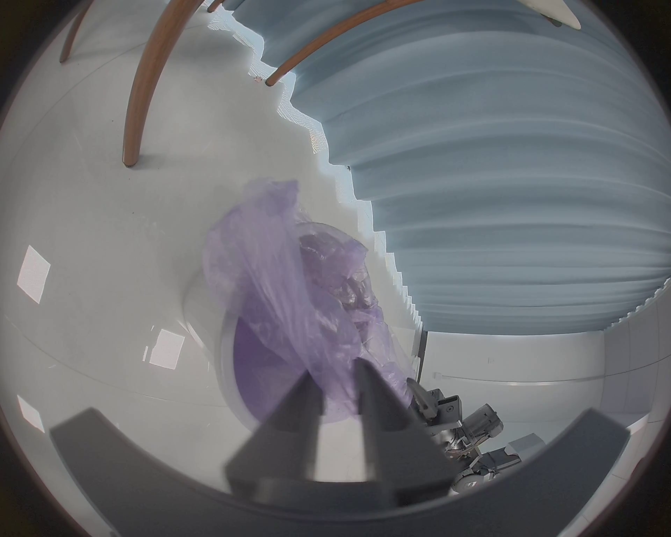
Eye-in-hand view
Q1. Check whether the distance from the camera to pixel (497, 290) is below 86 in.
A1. yes

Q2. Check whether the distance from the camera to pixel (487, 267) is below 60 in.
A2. yes

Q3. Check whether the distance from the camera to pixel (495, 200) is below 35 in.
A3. yes

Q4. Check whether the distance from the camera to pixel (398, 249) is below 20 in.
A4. no

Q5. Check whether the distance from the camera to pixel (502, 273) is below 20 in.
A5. no

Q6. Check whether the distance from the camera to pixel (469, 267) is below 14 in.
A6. no

